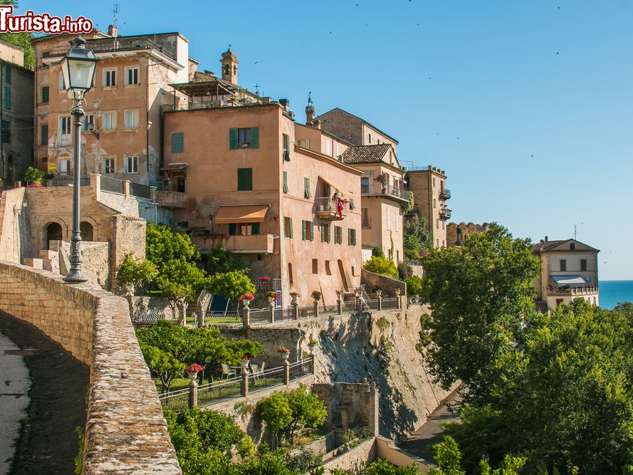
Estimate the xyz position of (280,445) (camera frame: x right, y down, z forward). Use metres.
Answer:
(-1.25, 7.16, 24.79)

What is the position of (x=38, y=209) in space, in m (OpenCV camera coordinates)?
(-13.41, -1.34, 34.47)

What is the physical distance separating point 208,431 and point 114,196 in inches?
719

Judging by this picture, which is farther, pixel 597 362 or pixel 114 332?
pixel 597 362

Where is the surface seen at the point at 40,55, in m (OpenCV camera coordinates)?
(-18.74, -12.40, 48.68)

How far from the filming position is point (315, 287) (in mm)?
43664

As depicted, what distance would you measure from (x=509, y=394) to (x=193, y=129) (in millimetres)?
22271

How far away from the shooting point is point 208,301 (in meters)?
35.3

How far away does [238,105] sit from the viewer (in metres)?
41.4

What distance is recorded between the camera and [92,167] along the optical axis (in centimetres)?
4054

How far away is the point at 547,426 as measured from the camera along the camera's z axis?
2579 cm

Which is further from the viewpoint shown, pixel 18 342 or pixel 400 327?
pixel 400 327

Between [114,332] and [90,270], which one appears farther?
[90,270]

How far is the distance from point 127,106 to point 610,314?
2912 centimetres

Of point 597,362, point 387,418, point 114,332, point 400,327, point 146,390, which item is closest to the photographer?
point 146,390

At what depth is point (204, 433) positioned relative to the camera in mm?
20255

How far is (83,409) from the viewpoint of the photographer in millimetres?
8526

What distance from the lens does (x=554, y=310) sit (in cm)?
3724

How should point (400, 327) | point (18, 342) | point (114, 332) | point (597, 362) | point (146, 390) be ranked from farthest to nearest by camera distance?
point (400, 327), point (597, 362), point (18, 342), point (114, 332), point (146, 390)

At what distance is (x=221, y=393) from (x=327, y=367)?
10182 mm

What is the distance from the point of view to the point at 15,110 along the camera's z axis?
4861 centimetres

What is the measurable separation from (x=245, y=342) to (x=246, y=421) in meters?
4.35

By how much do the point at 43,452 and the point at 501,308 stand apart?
3040 cm
